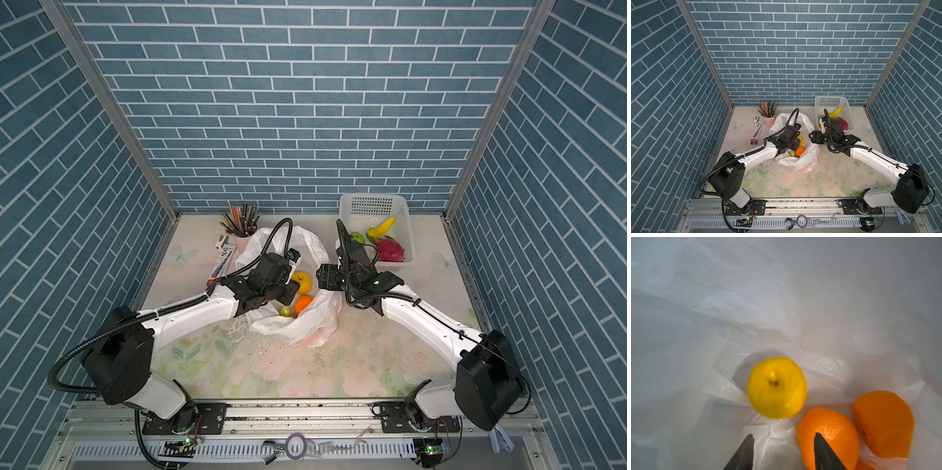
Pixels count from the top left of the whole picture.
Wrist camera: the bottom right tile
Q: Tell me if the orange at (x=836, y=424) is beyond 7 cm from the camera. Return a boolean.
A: True
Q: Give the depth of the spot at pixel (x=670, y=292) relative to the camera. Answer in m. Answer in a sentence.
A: The distance from the camera to the spot at pixel (x=670, y=292) is 0.285 m.
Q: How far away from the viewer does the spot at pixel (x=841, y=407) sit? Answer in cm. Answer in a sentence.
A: The camera is separated from the spot at pixel (x=841, y=407) by 19.9 cm.
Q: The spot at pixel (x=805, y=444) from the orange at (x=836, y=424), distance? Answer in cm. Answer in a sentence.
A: The orange at (x=836, y=424) lies at a distance from the spot at pixel (x=805, y=444) of about 4.0 cm.
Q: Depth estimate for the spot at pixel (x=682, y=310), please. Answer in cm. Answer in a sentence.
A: The spot at pixel (x=682, y=310) appears at a camera distance of 26.9 cm.
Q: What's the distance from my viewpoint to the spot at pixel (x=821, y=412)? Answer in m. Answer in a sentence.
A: The spot at pixel (x=821, y=412) sits 0.156 m from the camera.
